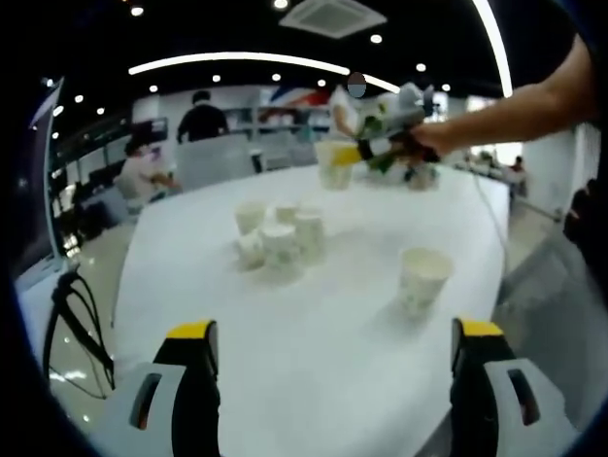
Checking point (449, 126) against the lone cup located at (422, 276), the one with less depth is the lone cup located at (422, 276).
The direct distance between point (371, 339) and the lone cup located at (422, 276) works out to 10.0 cm.
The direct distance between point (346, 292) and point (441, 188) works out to 90.2 cm.
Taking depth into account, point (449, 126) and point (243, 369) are 46.3 cm apart.
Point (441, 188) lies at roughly 87.1 cm from the camera.
